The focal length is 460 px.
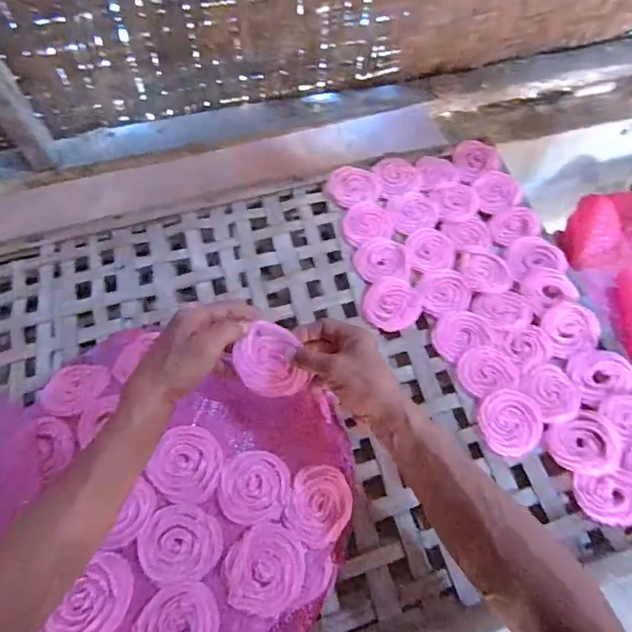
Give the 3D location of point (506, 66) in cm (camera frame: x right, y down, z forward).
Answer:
(41.2, -53.9, 102.8)

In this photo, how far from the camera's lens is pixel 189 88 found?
2.855 feet

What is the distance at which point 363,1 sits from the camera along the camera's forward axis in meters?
0.82

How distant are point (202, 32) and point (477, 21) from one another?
530 mm

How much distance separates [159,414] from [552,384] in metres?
0.45

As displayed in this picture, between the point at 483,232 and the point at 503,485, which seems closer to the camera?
the point at 503,485

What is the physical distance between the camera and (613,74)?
3.522 feet

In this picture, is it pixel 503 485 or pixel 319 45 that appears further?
pixel 319 45

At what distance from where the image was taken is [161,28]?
78.4 cm

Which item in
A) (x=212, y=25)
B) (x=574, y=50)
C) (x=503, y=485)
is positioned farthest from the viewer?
(x=574, y=50)

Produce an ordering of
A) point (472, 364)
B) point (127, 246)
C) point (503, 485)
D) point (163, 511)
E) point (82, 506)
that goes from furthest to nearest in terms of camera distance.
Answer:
1. point (127, 246)
2. point (472, 364)
3. point (503, 485)
4. point (163, 511)
5. point (82, 506)

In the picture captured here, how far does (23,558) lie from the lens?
1.119ft

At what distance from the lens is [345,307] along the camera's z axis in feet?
2.00

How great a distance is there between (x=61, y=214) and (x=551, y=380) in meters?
0.75

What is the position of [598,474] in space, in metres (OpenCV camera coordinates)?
(0.304, 0.172, 0.491)

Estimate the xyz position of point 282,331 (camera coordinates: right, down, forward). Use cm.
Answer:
(-3.6, 1.7, 48.4)

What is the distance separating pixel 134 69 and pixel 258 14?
0.23 metres

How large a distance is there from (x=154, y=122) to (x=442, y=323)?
0.67 meters

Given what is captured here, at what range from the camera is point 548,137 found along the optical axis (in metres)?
1.13

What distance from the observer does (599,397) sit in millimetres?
538

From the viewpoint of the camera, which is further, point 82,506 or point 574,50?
point 574,50

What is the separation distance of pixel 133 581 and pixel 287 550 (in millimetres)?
144

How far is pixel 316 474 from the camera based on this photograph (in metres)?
0.47
